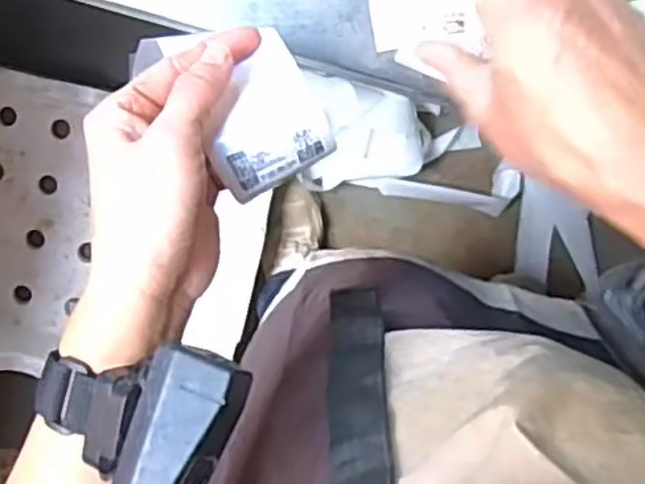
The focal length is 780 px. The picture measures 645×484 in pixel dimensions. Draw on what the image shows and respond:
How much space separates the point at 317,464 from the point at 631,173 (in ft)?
0.74

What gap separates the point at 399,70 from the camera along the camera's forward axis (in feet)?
1.41

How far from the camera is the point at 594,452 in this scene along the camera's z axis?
38.5 cm

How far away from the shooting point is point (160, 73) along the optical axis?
0.34 m

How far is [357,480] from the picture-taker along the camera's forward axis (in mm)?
382

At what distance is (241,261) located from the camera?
111.4 cm

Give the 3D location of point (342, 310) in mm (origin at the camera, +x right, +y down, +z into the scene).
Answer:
(10, 40, 518)

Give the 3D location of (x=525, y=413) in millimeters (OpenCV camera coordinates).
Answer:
(86, 72, 386)

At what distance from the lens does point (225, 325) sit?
110.7cm

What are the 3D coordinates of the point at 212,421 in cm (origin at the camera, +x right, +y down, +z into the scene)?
(-4.0, 6.1, 28.2)

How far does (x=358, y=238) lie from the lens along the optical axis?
1.33 metres

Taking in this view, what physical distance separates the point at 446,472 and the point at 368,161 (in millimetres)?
902

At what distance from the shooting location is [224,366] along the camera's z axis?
0.28m

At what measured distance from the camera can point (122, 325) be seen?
0.30 metres

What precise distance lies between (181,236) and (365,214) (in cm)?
102.5
